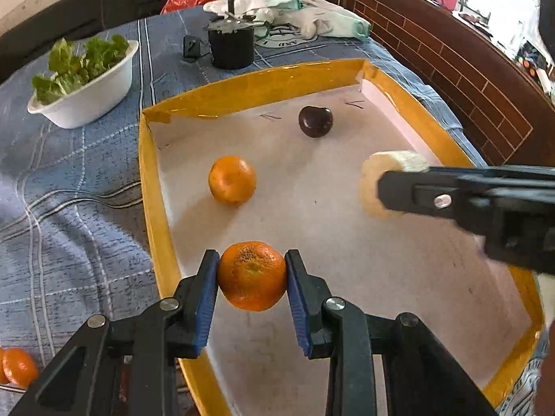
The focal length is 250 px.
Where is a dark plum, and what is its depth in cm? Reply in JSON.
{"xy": [316, 121], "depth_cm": 19.6}
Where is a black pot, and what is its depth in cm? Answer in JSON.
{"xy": [231, 42], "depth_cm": 25.3}
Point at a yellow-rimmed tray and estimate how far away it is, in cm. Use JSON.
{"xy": [151, 179], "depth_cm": 16.2}
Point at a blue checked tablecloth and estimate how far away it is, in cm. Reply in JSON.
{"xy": [52, 203], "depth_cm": 16.0}
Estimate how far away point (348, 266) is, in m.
0.15
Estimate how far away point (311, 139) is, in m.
0.21
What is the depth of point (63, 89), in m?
0.20
